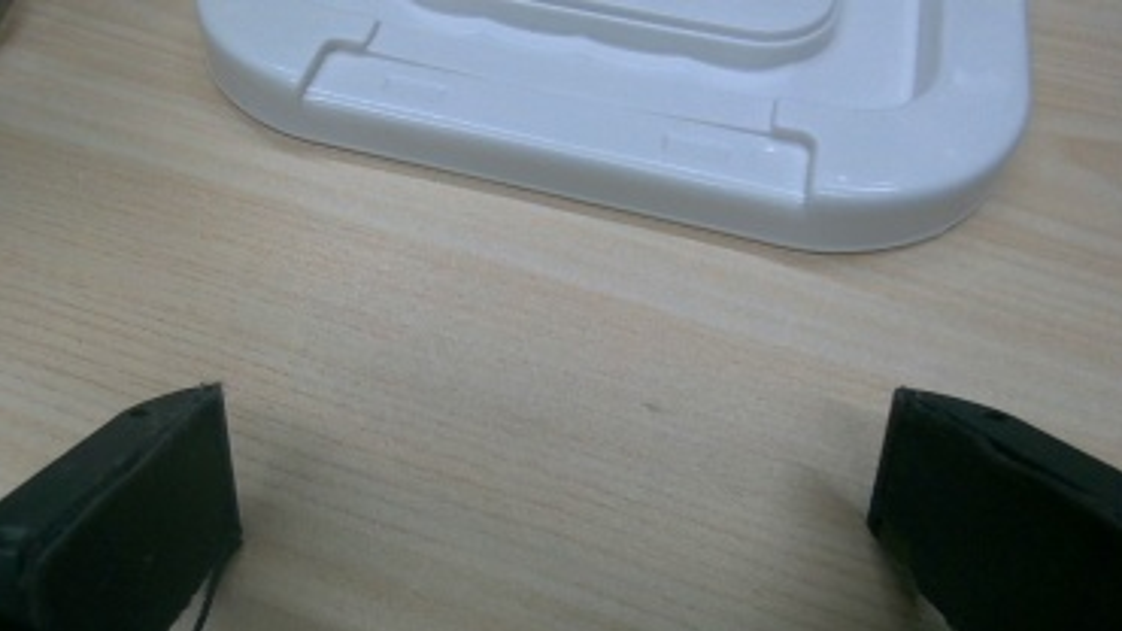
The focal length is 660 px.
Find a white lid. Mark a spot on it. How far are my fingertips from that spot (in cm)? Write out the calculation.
Where the fingertips would meet: at (545, 402), depth ≈ 11.2 cm
White lid: at (786, 122), depth ≈ 11.7 cm
Ahead = object depth − fingertip depth = 11.7 − 11.2 = 0.5 cm
Right of the fingertips ≈ 4.4 cm
Down from the fingertips ≈ -4.9 cm
Distance = √(ahead² + right² + down²) = √(0.5² + 4.4² + (-4.9)²) = 6.6 cm
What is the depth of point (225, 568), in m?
0.09
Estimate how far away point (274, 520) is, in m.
0.10
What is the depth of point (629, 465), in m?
0.10
